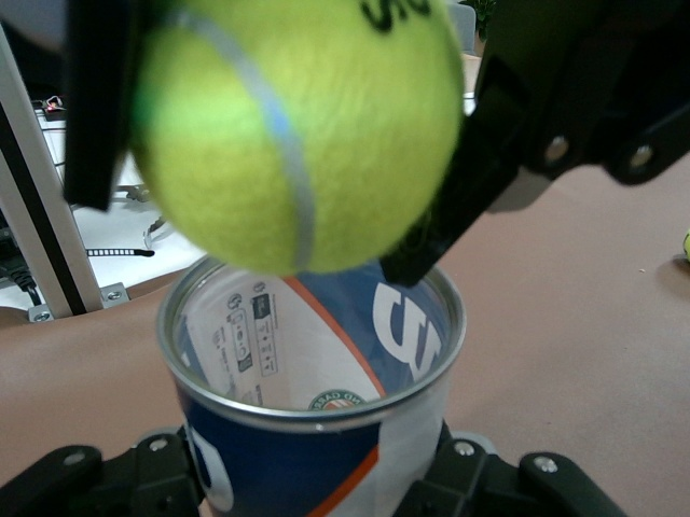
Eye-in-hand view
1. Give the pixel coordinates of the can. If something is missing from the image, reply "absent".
x=314, y=400
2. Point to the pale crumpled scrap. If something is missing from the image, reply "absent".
absent
